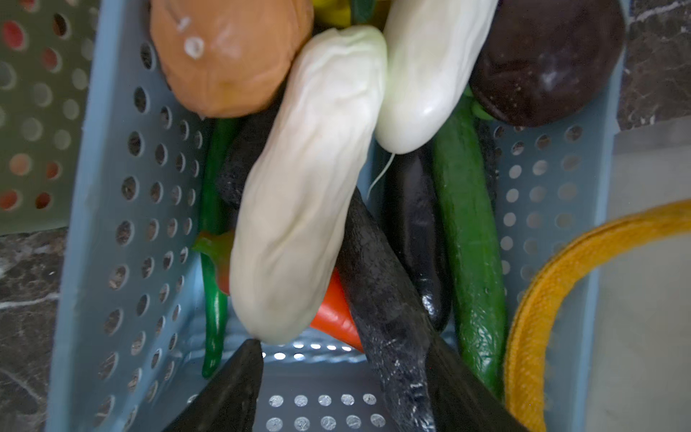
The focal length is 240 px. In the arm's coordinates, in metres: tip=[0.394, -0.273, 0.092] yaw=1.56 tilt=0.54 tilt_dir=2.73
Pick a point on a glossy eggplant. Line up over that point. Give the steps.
Glossy eggplant: pixel (415, 231)
Spot straight below the gripper: (324, 319)
Offset right in the picture ≈ 0.054 m
Offset up in the picture ≈ 0.044 m
Picture right, in the arm's axes = (cos(yaw), sin(yaw)) = (cos(1.56), sin(1.56)) = (0.011, 1.000)
Picture up, in the arm's axes = (-sin(yaw), cos(yaw)) = (-1.000, 0.011)
Move = offset right × picture right + offset up × picture up = 0.054 × (0.011, 1.000) + 0.044 × (-1.000, 0.011) = (-0.043, 0.054) m
Target = tip + move = (0.394, -0.273) + (-0.043, 0.054) = (0.351, -0.219) m
Length of the move = √((-0.043)² + 0.054²) = 0.069 m
Lined up already (within 0.02 m)? 0.069 ≥ 0.02, so no
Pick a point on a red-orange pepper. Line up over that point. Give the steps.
Red-orange pepper: pixel (333, 313)
Spot straight below the gripper: (324, 319)
Offset right in the picture ≈ 0.005 m
Offset up in the picture ≈ 0.003 m
Picture right, in the arm's axes = (cos(yaw), sin(yaw)) = (cos(1.56), sin(1.56)) = (0.011, 1.000)
Picture up, in the arm's axes = (-sin(yaw), cos(yaw)) = (-1.000, 0.011)
Move = offset right × picture right + offset up × picture up = 0.005 × (0.011, 1.000) + 0.003 × (-1.000, 0.011) = (-0.003, 0.005) m
Target = tip + move = (0.394, -0.273) + (-0.003, 0.005) = (0.391, -0.268) m
Length of the move = √((-0.003)² + 0.005²) = 0.006 m
Lined up already (within 0.02 m)? 0.006 < 0.02, so yes
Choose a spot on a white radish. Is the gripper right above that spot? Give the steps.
White radish: pixel (422, 75)
Spot straight below the gripper: (324, 319)
Offset right in the picture ≈ 0.037 m
Offset up in the picture ≈ 0.107 m
Picture right, in the arm's axes = (cos(yaw), sin(yaw)) = (cos(1.56), sin(1.56)) = (0.011, 1.000)
Picture up, in the arm's axes = (-sin(yaw), cos(yaw)) = (-1.000, 0.011)
Move = offset right × picture right + offset up × picture up = 0.037 × (0.011, 1.000) + 0.107 × (-1.000, 0.011) = (-0.107, 0.038) m
Target = tip + move = (0.394, -0.273) + (-0.107, 0.038) = (0.287, -0.235) m
Length of the move = √((-0.107)² + 0.038²) = 0.114 m
Lined up (within 0.02 m)? 0.114 ≥ 0.02, so no
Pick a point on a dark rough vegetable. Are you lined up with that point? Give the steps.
Dark rough vegetable: pixel (385, 306)
Spot straight below the gripper: (324, 319)
Offset right in the picture ≈ 0.027 m
Offset up in the picture ≈ 0.010 m
Picture right, in the arm's axes = (cos(yaw), sin(yaw)) = (cos(1.56), sin(1.56)) = (0.011, 1.000)
Picture up, in the arm's axes = (-sin(yaw), cos(yaw)) = (-1.000, 0.011)
Move = offset right × picture right + offset up × picture up = 0.027 × (0.011, 1.000) + 0.010 × (-1.000, 0.011) = (-0.010, 0.027) m
Target = tip + move = (0.394, -0.273) + (-0.010, 0.027) = (0.384, -0.246) m
Length of the move = √((-0.010)² + 0.027²) = 0.029 m
Lined up (within 0.02 m)? 0.029 ≥ 0.02, so no
